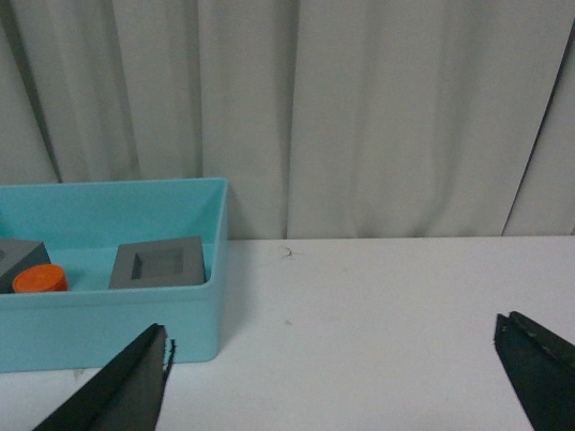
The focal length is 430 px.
(1) distance from camera to the box near (77, 329), in centimetres? Round it. Spell it out.
Solution: thirty-eight centimetres
(2) How far away from the viewer does point (384, 337) sit, in centimetres? Round it. Spell it out.
Solution: forty-six centimetres
(3) Quick one: depth of point (207, 191), in centimetres? Round it. Spell it out.
Solution: fifty-seven centimetres
